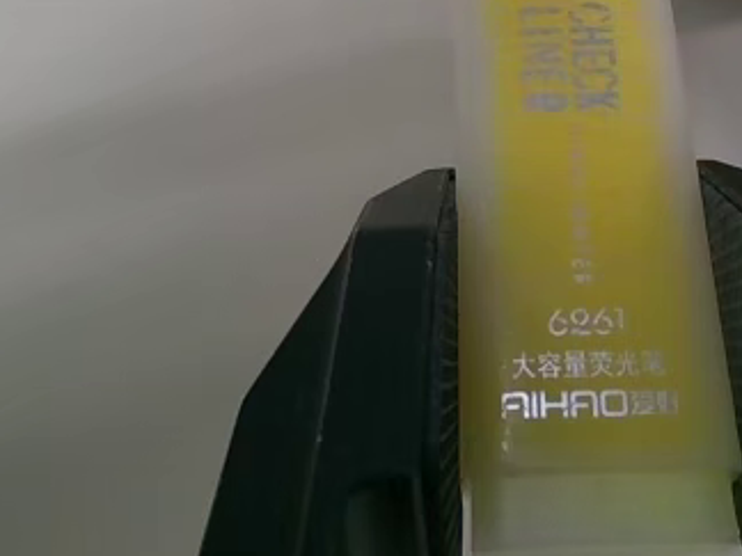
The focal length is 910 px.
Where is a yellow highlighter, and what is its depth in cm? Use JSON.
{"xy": [594, 378], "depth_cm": 7.7}
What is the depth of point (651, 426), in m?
0.075
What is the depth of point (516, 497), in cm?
7.5
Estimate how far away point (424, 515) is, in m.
0.060
